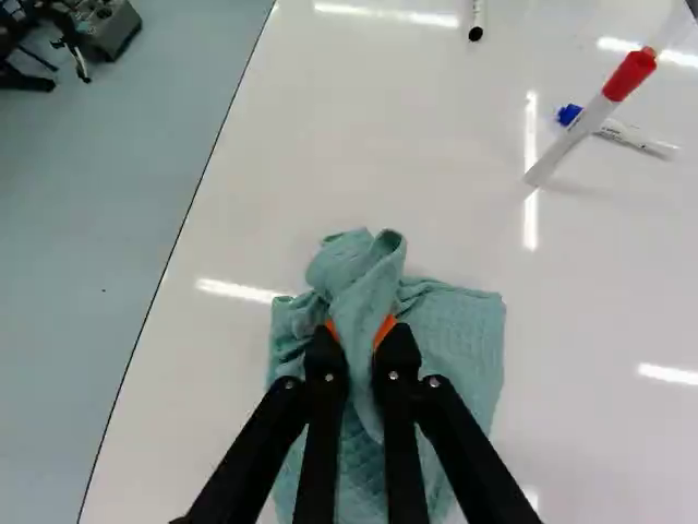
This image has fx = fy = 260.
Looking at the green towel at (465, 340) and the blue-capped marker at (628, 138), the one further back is the blue-capped marker.
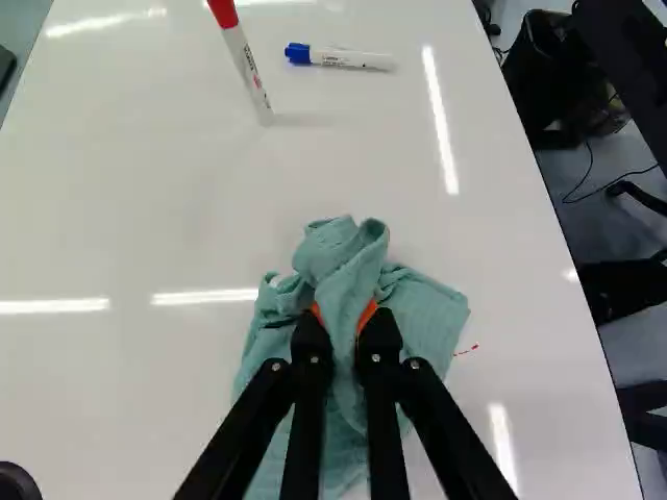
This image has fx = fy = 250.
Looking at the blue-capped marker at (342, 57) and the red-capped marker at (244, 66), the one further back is the blue-capped marker.
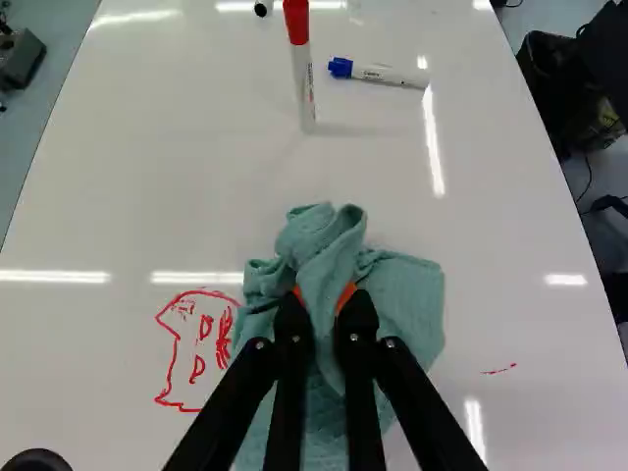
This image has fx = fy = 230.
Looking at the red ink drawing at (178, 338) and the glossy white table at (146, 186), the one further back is the glossy white table.
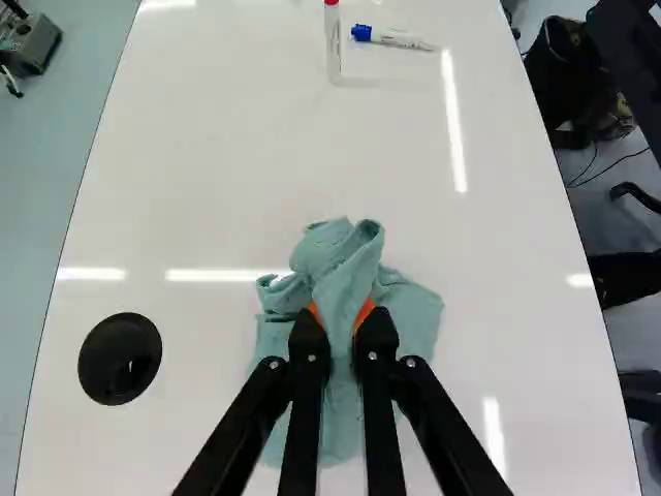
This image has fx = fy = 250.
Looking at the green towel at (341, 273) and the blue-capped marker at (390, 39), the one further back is the blue-capped marker.
